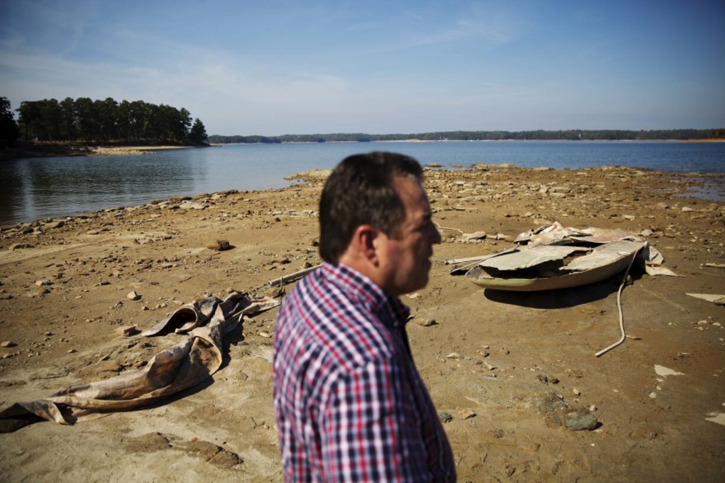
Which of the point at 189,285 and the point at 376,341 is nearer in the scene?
the point at 376,341

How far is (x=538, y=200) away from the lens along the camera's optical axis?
13.7 m

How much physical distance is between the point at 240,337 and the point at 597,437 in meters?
3.60

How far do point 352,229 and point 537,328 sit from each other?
14.7 ft

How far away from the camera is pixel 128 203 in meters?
17.9

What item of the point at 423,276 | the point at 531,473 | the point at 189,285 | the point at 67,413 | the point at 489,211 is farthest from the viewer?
the point at 489,211

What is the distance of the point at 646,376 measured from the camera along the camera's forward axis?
3955 mm

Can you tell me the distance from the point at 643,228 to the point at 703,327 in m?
5.42

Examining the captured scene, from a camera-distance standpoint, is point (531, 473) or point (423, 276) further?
point (531, 473)

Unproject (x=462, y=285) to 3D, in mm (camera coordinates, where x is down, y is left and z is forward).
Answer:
(652, -1474, 6203)

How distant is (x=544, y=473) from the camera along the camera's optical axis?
280cm

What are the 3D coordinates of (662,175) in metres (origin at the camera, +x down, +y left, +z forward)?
(-3.54, -16.16, 22.77)

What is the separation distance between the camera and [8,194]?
67.1 feet

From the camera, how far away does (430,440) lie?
1.06 meters

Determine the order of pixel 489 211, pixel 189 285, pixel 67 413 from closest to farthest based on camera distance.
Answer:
pixel 67 413
pixel 189 285
pixel 489 211

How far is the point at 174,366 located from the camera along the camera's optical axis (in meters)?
3.88

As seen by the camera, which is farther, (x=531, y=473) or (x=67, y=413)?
(x=67, y=413)

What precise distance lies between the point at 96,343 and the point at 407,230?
16.4ft

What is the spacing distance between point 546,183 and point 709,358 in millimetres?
16504

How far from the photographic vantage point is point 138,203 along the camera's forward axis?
17797mm

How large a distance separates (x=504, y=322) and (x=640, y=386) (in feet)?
5.12

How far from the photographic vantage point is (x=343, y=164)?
1173mm

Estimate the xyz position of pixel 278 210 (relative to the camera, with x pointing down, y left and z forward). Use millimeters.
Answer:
(-963, 2620, 13211)
